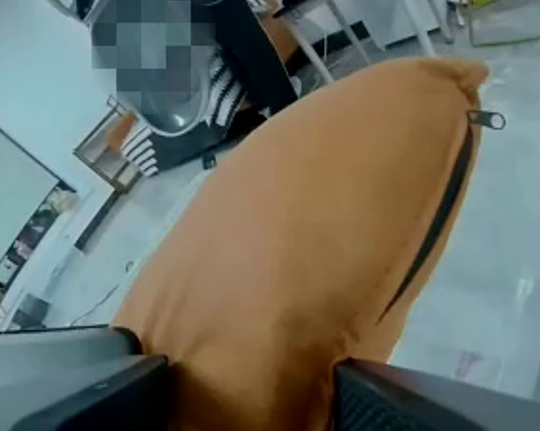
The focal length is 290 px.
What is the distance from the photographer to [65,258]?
7.798ft

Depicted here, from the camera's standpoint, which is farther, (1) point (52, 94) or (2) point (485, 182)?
(1) point (52, 94)

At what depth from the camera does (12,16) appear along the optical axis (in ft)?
6.752

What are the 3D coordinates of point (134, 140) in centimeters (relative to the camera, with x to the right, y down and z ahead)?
(-100.5, -57.0, 198.6)

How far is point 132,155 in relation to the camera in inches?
87.88

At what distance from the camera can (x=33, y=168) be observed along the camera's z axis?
250.1 cm

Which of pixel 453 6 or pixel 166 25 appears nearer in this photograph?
pixel 166 25

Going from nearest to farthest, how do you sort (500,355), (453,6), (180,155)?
(500,355)
(453,6)
(180,155)

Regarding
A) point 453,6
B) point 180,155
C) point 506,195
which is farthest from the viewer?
point 180,155

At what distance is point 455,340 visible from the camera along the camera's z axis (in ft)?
1.274

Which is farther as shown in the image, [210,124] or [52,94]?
[52,94]

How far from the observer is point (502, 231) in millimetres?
433

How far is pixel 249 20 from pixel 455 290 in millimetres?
890

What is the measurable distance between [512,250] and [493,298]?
0.089 metres

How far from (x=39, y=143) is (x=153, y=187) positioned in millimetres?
1563

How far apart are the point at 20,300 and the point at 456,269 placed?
3.318 m

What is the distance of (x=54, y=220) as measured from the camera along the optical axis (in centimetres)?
264.2

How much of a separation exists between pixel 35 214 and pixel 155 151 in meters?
1.796

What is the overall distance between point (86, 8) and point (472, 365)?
123.8cm

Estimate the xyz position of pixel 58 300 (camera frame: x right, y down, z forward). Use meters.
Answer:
(-1.823, 0.739, 2.074)

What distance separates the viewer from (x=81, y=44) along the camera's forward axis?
7.448ft

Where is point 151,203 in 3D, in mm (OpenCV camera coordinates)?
(-811, -87, 1883)

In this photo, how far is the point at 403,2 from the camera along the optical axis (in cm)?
61.1
